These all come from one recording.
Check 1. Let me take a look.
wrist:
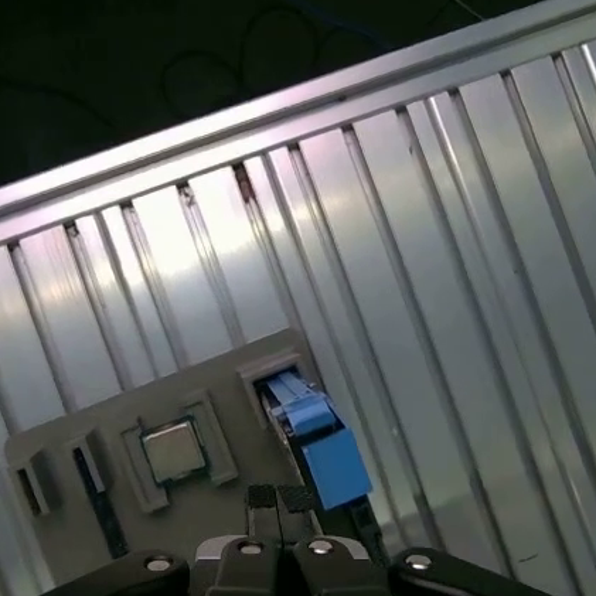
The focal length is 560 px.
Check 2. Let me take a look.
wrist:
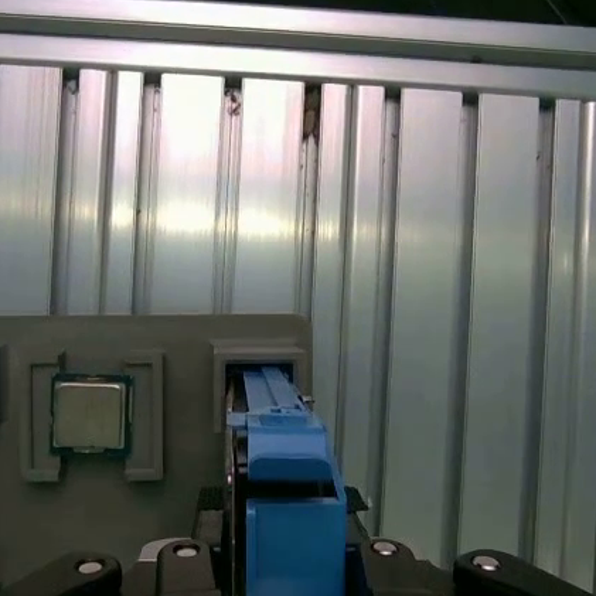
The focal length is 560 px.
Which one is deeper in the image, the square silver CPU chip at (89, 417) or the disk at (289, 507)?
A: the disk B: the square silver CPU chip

B

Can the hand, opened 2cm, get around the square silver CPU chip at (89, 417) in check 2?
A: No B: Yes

A

